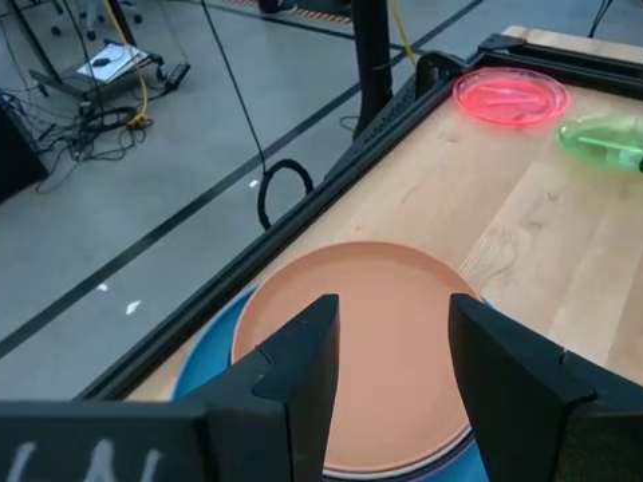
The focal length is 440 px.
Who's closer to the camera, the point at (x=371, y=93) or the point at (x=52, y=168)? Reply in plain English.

Of the two, the point at (x=371, y=93) and the point at (x=52, y=168), the one nearest the camera is the point at (x=371, y=93).

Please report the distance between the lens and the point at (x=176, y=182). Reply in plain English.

The estimated depth of the point at (x=176, y=182) from the camera is 2.01 m.

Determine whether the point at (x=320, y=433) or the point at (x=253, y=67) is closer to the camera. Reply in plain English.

Between the point at (x=253, y=67) and the point at (x=320, y=433), the nearer to the camera turns out to be the point at (x=320, y=433).

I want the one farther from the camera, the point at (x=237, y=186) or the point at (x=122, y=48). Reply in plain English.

In this photo, of the point at (x=237, y=186) and the point at (x=122, y=48), the more distant one is the point at (x=122, y=48).

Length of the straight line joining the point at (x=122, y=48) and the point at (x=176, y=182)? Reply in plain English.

The 3D distance between the point at (x=122, y=48) and the point at (x=176, y=182) comes to 1.23 m.

